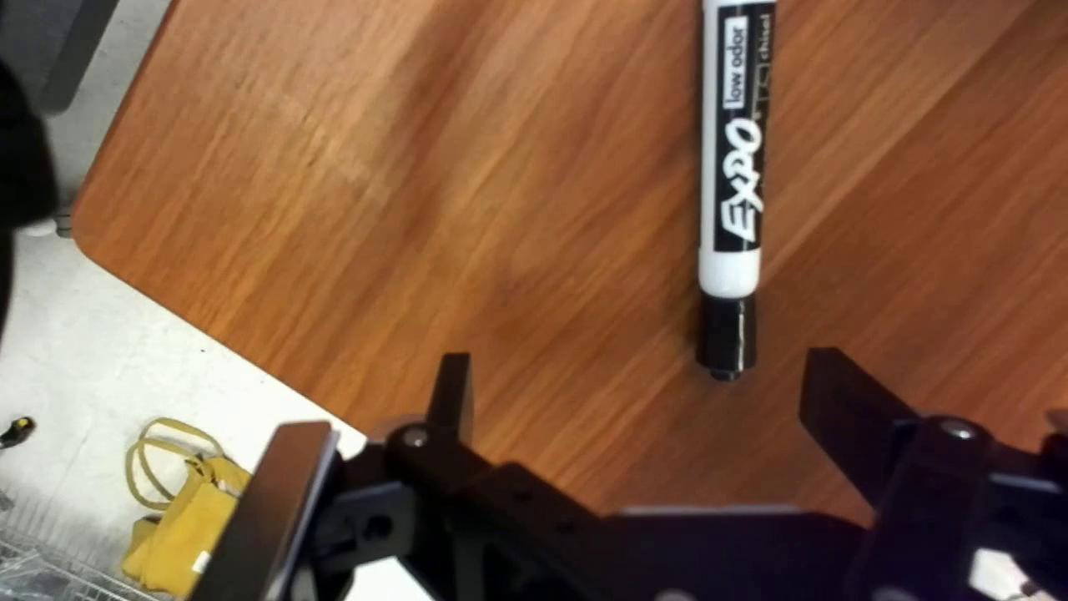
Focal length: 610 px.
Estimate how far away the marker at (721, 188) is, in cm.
16.7
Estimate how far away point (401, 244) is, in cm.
19.8
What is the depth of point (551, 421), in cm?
21.7
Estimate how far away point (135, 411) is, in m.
1.105
